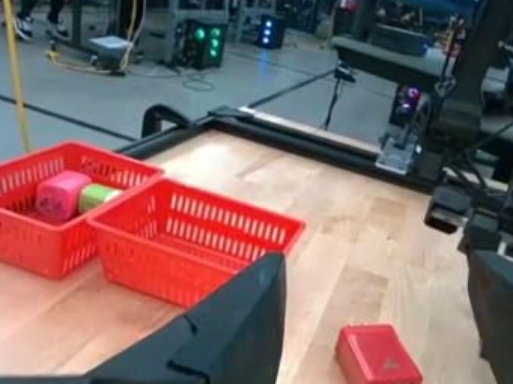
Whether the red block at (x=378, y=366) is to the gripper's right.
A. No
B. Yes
B
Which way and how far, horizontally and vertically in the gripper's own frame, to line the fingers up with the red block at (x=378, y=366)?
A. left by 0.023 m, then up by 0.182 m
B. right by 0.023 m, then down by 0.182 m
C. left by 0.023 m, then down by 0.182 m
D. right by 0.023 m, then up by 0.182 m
B
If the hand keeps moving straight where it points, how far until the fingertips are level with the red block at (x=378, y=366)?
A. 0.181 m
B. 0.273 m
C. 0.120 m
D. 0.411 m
A
